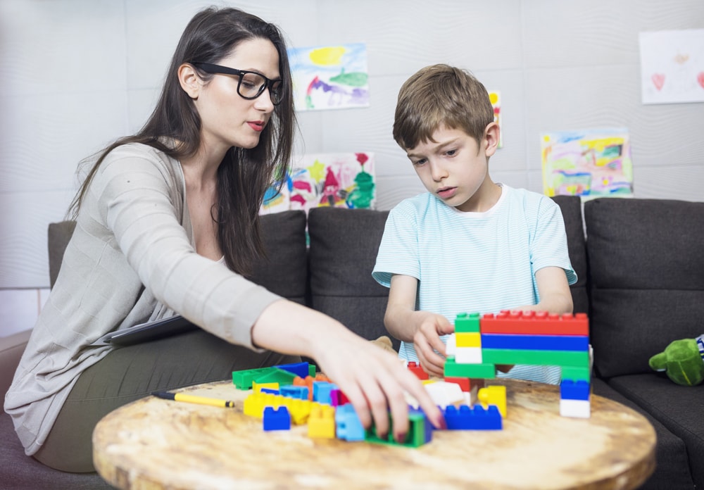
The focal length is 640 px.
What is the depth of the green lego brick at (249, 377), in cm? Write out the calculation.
Edge pixels: (231, 375), (274, 370)
True size ≈ 7.4 cm
Size in the image = √((274 - 231)² + (375 - 370)²) = 43 px
Depth = focal length · true size / size in the image = 640 · 7.4 / 43 = 110.1 cm
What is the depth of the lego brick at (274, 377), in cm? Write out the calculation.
Edge pixels: (253, 379), (293, 382)
True size ≈ 7.0 cm
Size in the image = √((293 - 253)² + (382 - 379)²) = 40 px
Depth = focal length · true size / size in the image = 640 · 7.0 / 40 = 112.0 cm
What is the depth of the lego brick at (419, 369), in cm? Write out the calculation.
Edge pixels: (408, 361), (428, 379)
True size ≈ 4.5 cm
Size in the image = √((428 - 408)² + (379 - 361)²) = 27 px
Depth = focal length · true size / size in the image = 640 · 4.5 / 27 = 106.7 cm
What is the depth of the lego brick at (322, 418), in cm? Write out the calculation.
Edge pixels: (321, 404), (321, 438)
True size ≈ 4.4 cm
Size in the image = 438 - 404 = 34 px
Depth = focal length · true size / size in the image = 640 · 4.4 / 34 = 82.8 cm
